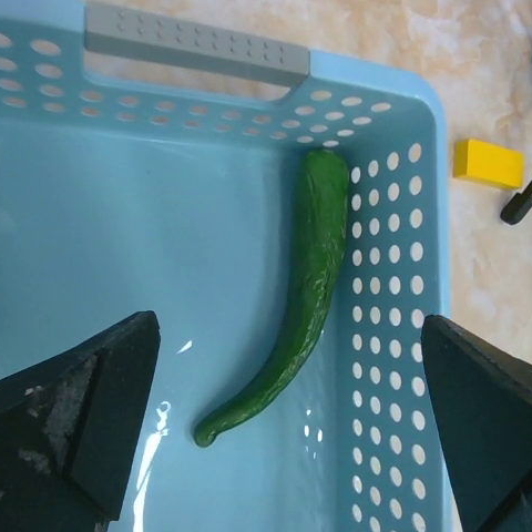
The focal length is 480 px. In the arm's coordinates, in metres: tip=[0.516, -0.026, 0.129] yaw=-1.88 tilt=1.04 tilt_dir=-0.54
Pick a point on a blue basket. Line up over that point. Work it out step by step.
Blue basket: pixel (44, 198)
Going straight down, the gripper lands at: (210, 327)
Gap right in the image: about -0.080 m
Gap up in the image: about 0.057 m
Image right, in the arm's axes = (cos(yaw), sin(yaw)) = (cos(-1.88), sin(-1.88)) = (-0.304, -0.953)
Image up, in the arm's axes = (-sin(yaw), cos(yaw)) = (0.953, -0.304)
Move = gap right * image right + gap up * image up = -0.080 * (-0.304, -0.953) + 0.057 * (0.953, -0.304) = (0.079, 0.059) m
Goal = tip + move = (0.516, -0.026) + (0.079, 0.059) = (0.595, 0.033) m
Distance to move = sqrt(0.079^2 + 0.059^2) = 0.099 m
Lined up before moving (within 0.02 m)? 0.099 >= 0.02, so no
